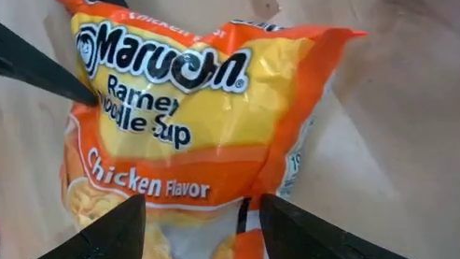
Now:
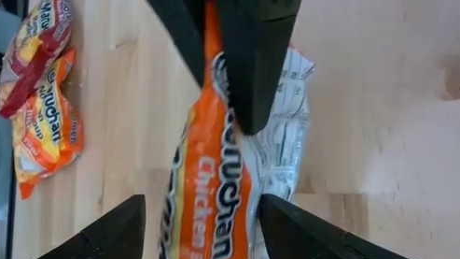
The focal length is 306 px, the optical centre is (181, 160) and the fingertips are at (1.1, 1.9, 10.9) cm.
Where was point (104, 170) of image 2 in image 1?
[21, 257]
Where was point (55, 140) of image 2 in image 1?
out of view
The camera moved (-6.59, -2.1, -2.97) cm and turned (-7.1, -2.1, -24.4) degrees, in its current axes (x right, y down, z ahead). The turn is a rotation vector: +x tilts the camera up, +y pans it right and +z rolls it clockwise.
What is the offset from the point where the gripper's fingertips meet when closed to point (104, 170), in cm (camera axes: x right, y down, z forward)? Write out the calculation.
Match in image 1: (21, 257)
Lens distortion: small
Corrected for the turn = (21, 257) rotated by (7.1, 2.1, 24.4) degrees = (20, 147)
Parallax in x = 20 − 104 = -84 px
Pixels from centre = 20 − 181 = -161 px
Depth = (focal length × move right − pixels from centre × move ahead) ÷ parallax = (306 × (-6.59) − (-161) × (-2.97)) ÷ (-84) = (-2016.54 − 478.17) ÷ (-84) = -2494.71 ÷ (-84) = 29.7 cm
Right of the camera = (x − centre x) × depth ÷ focal length = (104 − 181) × 29.7 ÷ 306 = -7.5 cm
Down from the camera = (y − centre y) × depth ÷ focal length = (170 − 160) × 29.7 ÷ 306 = 1.0 cm
From the fingertips = (right, down, depth) − fingertips = (-7.5, 1.0, 29.7) − (1.1, 1.9, 10.9) = (-8.6, -0.9, 18.8) cm
If I closed now, would that point be between the fingertips? no
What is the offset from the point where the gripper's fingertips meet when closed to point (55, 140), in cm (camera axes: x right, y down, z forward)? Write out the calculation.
Match in image 1: out of view, so can't triangulate
Depth by eye ≈ 29.9 cm
Right of the camera = (x − centre x) × depth ÷ focal length = (55 − 181) × 29.9 ÷ 306 = -12.3 cm
Down from the camera = (y − centre y) × depth ÷ focal length = (140 − 160) × 29.9 ÷ 306 = -2.0 cm
From the fingertips = (right, down, depth) − fingertips = (-12.3, -2.0, 29.9) − (1.1, 1.9, 10.9) = (-13.4, -3.9, 19.0) cm
If I closed now, would that point be between the fingertips? no
